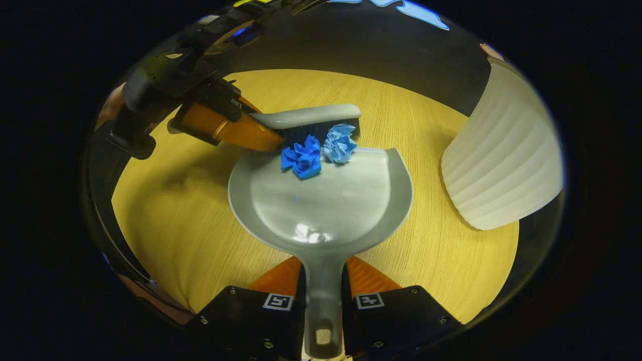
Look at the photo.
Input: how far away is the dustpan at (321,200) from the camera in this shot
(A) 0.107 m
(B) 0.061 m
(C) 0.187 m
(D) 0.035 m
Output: (C)
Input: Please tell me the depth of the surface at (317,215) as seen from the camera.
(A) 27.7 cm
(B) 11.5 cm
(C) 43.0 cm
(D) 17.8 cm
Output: (D)
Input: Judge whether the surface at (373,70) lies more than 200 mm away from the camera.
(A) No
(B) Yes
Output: (B)
